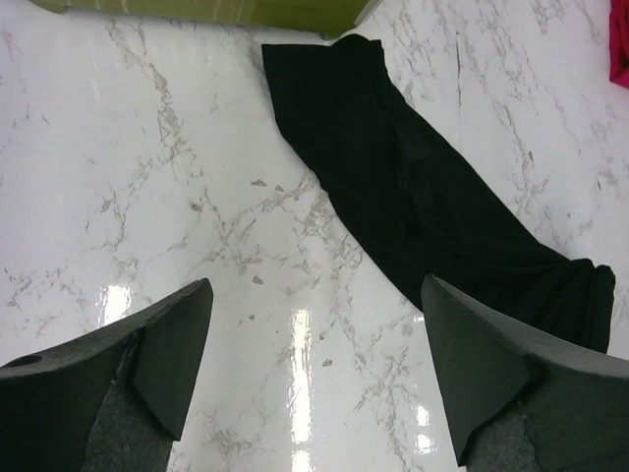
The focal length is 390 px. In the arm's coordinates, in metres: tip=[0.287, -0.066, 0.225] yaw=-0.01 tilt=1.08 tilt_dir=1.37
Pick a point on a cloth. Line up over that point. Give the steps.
Cloth: pixel (423, 213)
Spot straight below the gripper: (239, 295)
Error right in the picture ≈ 0.170 m
Error up in the picture ≈ 0.079 m
Picture right, in the arm's axes = (cos(yaw), sin(yaw)) = (cos(-0.01), sin(-0.01)) = (1.000, -0.010)
Picture up, in the arm's axes = (-sin(yaw), cos(yaw)) = (0.010, 1.000)
Move = error right * picture right + error up * picture up = 0.170 * (1.000, -0.010) + 0.079 * (0.010, 1.000) = (0.171, 0.077) m
Target = tip + move = (0.287, -0.066) + (0.171, 0.077) = (0.458, 0.011) m
Length of the move = sqrt(0.171^2 + 0.077^2) = 0.188 m
Already lined up (within 0.02 m)? 0.188 >= 0.02, so no
